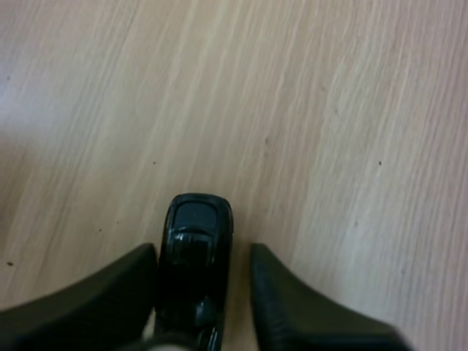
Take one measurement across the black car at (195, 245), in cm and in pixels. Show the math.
Physical size ≈ 5.1 cm
Edges: (186, 335), (201, 194)
Size in the image = √((201 - 186)² + (335 - 194)²) = 142 px
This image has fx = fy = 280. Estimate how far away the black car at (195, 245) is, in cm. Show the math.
Distance from the camera = focal length · physical size / size in the image = 280 · 5.1 / 142 = 10.1 cm
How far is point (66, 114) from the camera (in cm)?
13.9
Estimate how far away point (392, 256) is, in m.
0.124
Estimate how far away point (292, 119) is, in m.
0.135
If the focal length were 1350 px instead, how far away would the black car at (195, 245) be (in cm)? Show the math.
Distance from the camera = focal length · physical size / size in the image = 1350 · 5.1 / 142 = 48.5 cm
